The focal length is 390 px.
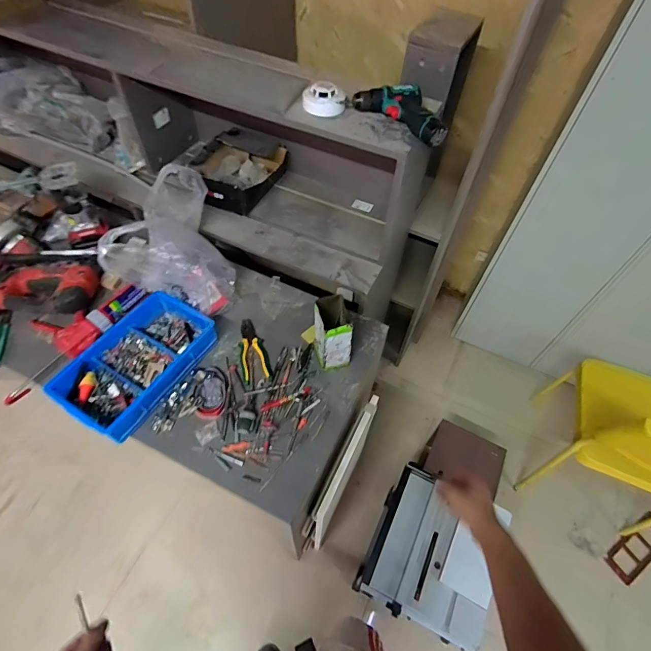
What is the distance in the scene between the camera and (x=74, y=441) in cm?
156.6

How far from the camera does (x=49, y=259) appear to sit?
3.602ft

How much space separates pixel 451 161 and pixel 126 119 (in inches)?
42.53

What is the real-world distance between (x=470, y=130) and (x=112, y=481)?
182.5cm

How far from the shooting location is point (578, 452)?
128.6 centimetres

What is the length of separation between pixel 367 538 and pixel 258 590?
0.424 metres

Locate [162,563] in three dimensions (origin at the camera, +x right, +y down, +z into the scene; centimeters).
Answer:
(-57.5, 84.1, 138.0)

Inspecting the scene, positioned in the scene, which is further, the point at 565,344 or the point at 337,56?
the point at 565,344

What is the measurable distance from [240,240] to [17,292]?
0.579 meters

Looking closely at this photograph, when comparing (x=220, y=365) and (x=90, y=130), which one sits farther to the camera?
(x=90, y=130)

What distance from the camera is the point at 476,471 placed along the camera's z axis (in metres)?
1.355

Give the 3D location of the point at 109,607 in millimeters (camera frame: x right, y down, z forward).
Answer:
(-719, 939, 1302)

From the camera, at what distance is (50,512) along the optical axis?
1.441 m

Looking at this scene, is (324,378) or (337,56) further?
(337,56)

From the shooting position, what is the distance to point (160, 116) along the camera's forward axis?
3.931 feet

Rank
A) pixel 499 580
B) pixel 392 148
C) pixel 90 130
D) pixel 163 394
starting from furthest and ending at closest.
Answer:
1. pixel 90 130
2. pixel 163 394
3. pixel 392 148
4. pixel 499 580

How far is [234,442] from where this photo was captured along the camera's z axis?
890 millimetres

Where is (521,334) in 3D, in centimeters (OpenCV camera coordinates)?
(93.8, 4.5, 185.9)

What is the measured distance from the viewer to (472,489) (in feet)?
2.021

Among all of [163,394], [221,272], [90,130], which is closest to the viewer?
[163,394]

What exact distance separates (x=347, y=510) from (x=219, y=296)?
0.997 m

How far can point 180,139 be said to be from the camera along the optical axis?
51.08 inches

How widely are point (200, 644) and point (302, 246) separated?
130.5 centimetres
